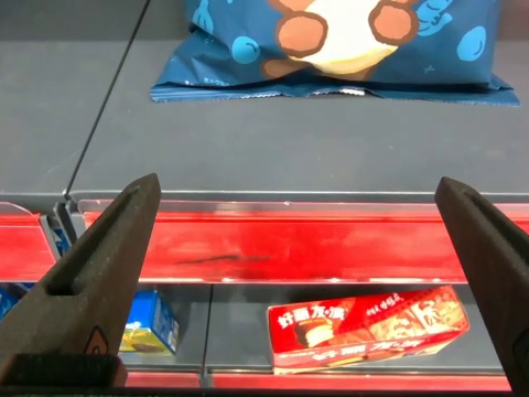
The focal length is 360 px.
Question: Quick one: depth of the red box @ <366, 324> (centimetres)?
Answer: 43.3 cm

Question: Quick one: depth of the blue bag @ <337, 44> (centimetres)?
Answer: 17.8 cm

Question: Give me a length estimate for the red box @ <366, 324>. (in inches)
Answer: 9.5 in

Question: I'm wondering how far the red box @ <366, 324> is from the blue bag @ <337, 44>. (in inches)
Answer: 13.8 in

